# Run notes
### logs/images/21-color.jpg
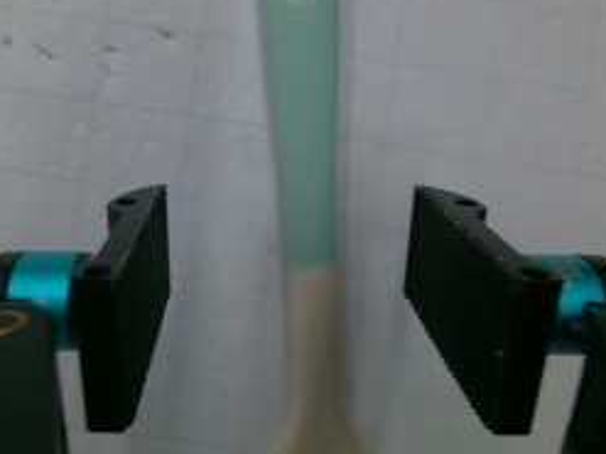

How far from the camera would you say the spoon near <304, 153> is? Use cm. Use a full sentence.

The distance between the lens and the spoon near <304, 153> is 12.9cm.

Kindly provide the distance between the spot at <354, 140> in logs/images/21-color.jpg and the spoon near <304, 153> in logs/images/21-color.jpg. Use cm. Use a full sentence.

Between the spot at <354, 140> in logs/images/21-color.jpg and the spoon near <304, 153> in logs/images/21-color.jpg, the distance is 1.3cm.

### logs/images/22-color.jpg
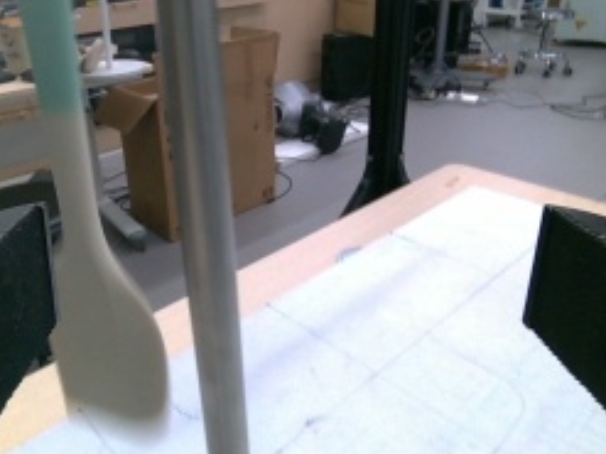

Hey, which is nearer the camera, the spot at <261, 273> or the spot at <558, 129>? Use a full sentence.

Between the spot at <261, 273> and the spot at <558, 129>, the one closer to the camera is the spot at <261, 273>.

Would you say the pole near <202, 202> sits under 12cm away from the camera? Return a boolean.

False

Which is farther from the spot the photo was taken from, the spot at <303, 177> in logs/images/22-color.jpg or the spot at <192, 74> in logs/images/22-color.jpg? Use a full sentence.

Out of the spot at <303, 177> in logs/images/22-color.jpg and the spot at <192, 74> in logs/images/22-color.jpg, the one further from the camera is the spot at <303, 177> in logs/images/22-color.jpg.

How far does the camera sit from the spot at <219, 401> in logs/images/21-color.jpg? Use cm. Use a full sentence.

The spot at <219, 401> in logs/images/21-color.jpg sits 13.0cm from the camera.

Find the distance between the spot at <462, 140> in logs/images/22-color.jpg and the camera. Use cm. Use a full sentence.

The spot at <462, 140> in logs/images/22-color.jpg lies at roughly 281.6cm from the camera.

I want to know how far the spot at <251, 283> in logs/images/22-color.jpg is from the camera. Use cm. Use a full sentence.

The z-distance from the camera to the spot at <251, 283> in logs/images/22-color.jpg is 57.4cm.

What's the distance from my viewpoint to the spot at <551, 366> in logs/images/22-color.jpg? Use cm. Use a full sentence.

Judging by eye, the spot at <551, 366> in logs/images/22-color.jpg is 47.0cm from the camera.

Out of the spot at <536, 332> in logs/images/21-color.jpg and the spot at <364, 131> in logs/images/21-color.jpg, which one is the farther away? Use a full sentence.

Of the spot at <536, 332> in logs/images/21-color.jpg and the spot at <364, 131> in logs/images/21-color.jpg, the camera is farther from the spot at <364, 131> in logs/images/21-color.jpg.

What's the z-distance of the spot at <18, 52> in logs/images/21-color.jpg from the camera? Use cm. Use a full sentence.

The spot at <18, 52> in logs/images/21-color.jpg is at a depth of 12.0cm.

